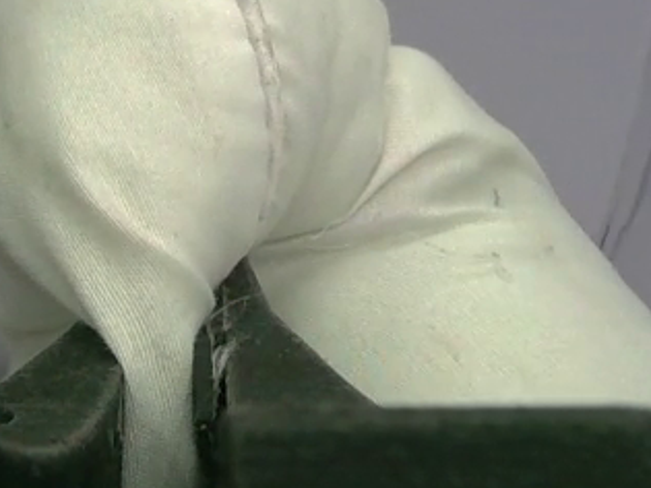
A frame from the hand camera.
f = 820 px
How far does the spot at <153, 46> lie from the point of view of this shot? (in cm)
10.3 cm
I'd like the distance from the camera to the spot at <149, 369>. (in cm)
9.1 cm
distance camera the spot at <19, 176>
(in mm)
101 mm
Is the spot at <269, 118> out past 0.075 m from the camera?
yes
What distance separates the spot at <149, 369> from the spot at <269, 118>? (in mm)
39 mm
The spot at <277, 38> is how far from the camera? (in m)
0.110 m
